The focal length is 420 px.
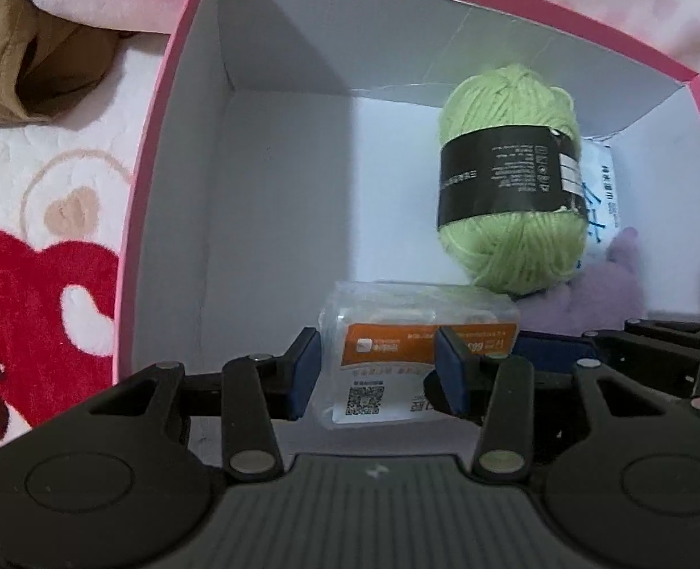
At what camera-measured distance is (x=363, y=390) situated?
0.523ft

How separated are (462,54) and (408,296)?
0.13 metres

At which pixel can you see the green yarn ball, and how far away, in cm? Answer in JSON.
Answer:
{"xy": [510, 185], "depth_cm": 17.4}

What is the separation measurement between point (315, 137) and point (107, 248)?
0.13m

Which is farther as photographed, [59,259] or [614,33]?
[59,259]

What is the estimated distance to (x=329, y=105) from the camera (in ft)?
0.78

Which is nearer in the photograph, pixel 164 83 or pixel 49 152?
pixel 164 83

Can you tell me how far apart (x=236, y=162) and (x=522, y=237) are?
0.504 ft

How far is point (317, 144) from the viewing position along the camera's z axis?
231mm

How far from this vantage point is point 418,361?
160 mm

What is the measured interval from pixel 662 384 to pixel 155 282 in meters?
0.20

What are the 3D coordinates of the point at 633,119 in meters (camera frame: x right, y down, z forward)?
(0.200, -0.112, 0.233)

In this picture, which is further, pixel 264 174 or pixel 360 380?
pixel 264 174

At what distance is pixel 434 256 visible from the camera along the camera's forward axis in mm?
231

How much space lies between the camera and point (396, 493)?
0.06 metres

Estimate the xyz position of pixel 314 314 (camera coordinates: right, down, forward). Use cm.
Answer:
(-1.8, 1.5, 21.5)

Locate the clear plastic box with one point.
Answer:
[419, 344]

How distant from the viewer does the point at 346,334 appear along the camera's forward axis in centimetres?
15.0

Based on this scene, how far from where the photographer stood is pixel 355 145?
0.23 metres

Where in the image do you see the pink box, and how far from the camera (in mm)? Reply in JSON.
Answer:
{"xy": [154, 162], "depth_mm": 116}
